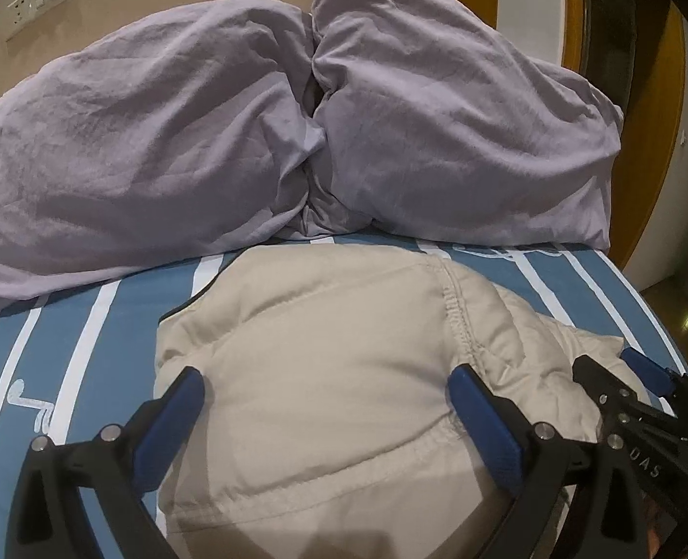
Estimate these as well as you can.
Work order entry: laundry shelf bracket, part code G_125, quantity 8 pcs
1. Is the point at (457,239) more than 26 cm from where the picture was taken?
yes
2. What depth does the camera see the point at (459,453) at? Give it in cm. No need to be exact.
9 cm
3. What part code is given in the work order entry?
G_125
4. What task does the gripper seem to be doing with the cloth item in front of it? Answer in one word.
Folding
5. What's the range from the camera to the beige quilted jacket at (329,369)? Give it in cm. No need to be exact.
11 cm
6. What distance is there between the point at (182,403) and the beige quilted jacket at (329,369)? Give it in cm. No need to be exact.
5 cm
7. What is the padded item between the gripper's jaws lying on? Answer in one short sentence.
It is lying on the bed.
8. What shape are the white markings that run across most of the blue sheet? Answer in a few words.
Long, straight stripes
